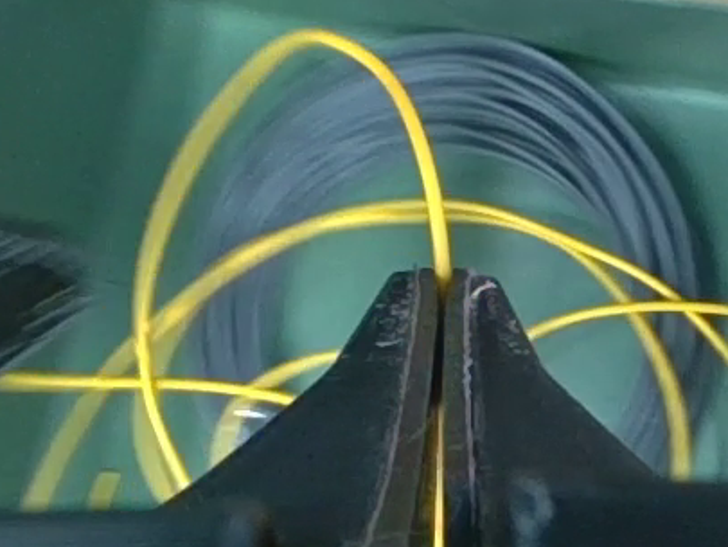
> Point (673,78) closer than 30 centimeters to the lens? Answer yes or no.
yes
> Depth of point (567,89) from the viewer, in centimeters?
24.7 centimeters
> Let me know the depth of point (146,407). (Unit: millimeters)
292 millimeters
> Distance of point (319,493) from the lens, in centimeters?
8.3 centimeters
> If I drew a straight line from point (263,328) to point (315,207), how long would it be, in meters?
0.031 meters
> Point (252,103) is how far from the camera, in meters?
0.291 meters
